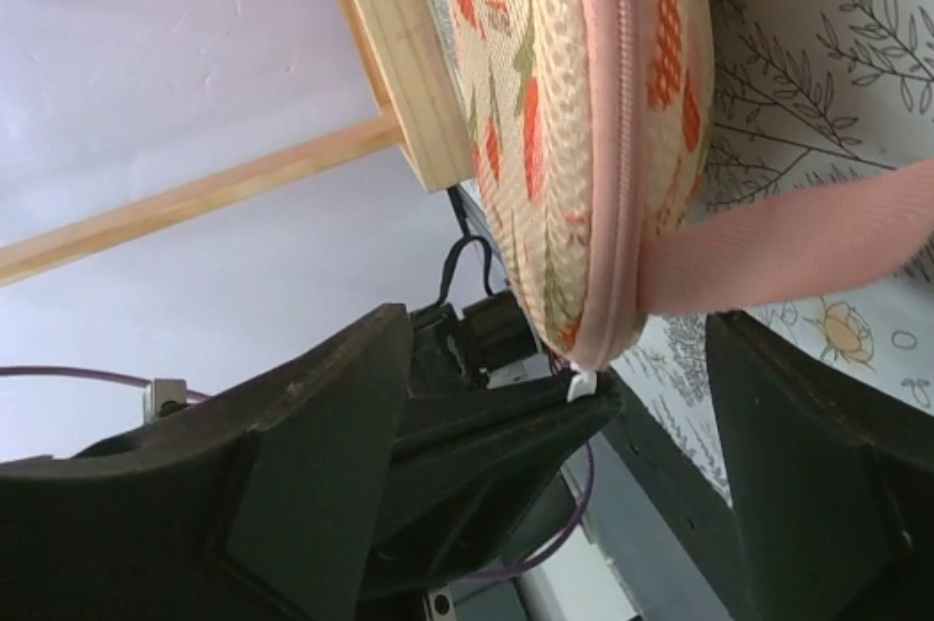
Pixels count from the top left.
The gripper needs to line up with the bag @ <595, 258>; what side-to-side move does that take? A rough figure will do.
right by 7 mm
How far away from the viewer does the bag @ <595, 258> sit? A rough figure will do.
130 mm
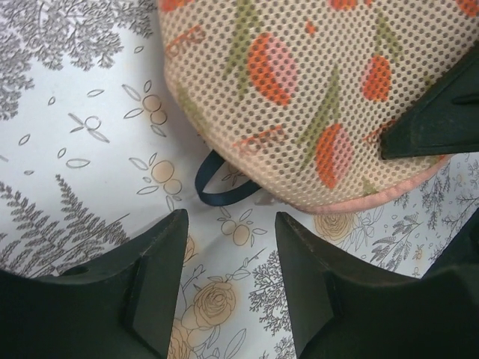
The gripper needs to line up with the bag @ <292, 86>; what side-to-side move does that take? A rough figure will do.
right by 26 mm
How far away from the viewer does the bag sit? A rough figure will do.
125 mm
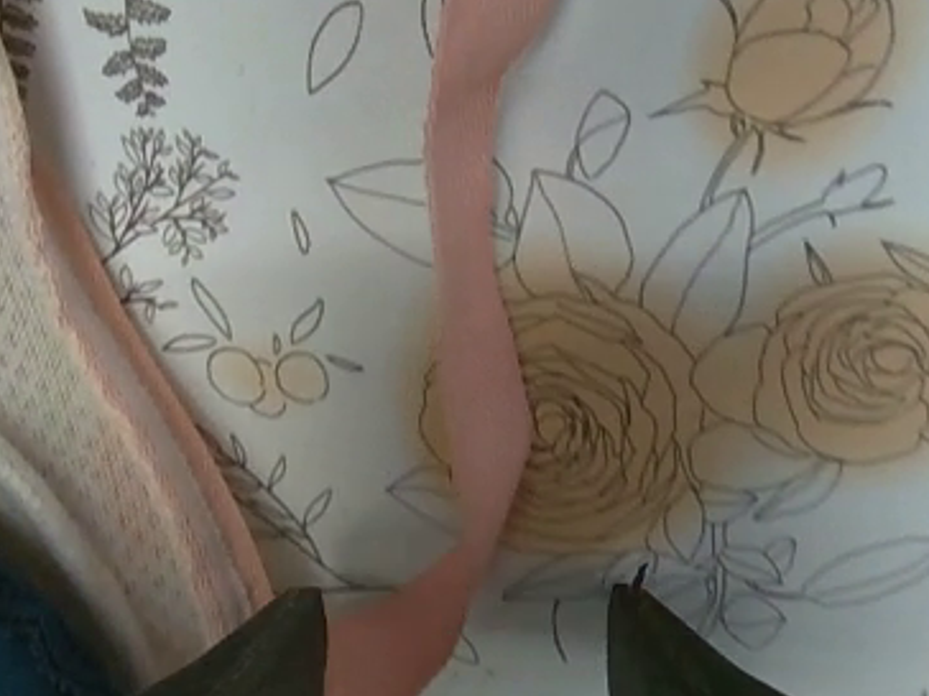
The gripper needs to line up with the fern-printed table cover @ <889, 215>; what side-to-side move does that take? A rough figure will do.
right by 50 mm
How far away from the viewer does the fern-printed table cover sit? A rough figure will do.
117 mm
